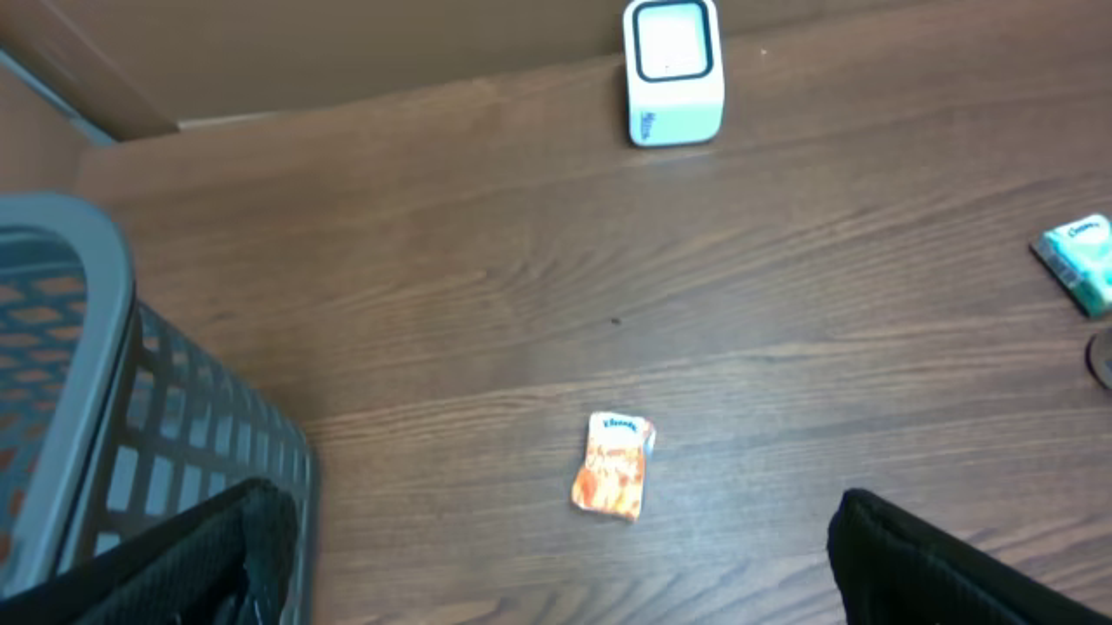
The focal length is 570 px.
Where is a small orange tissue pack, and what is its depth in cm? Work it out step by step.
Position in the image: (612, 467)
Opposite edges: (603, 513), (622, 416)
Apparent size = sqrt((622 - 603)^2 + (513 - 416)^2) = 99 px
Real size ≈ 7.3 cm
Depth = focal length * real size / apparent size = 570 * 7.3 / 99 = 42.0 cm
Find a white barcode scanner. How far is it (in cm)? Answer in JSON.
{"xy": [671, 70], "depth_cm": 53.1}
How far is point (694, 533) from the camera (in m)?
0.428
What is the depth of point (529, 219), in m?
0.560
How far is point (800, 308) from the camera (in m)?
0.493
